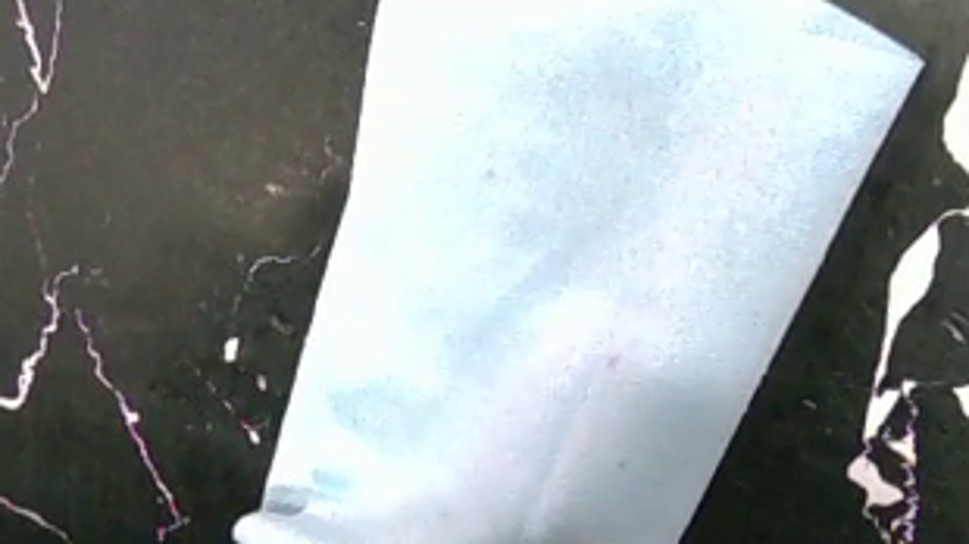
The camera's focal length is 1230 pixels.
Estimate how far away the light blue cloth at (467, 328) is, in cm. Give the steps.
Real size ≈ 6.1 cm
Edges: (329, 258), (719, 456)
Apparent size = sqrt((719 - 329)^2 + (456 - 258)^2) = 437 px
Depth = focal length * real size / apparent size = 1230 * 6.1 / 437 = 17.2 cm
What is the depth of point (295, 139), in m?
0.170
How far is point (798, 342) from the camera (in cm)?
15.9
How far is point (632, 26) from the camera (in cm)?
15.3
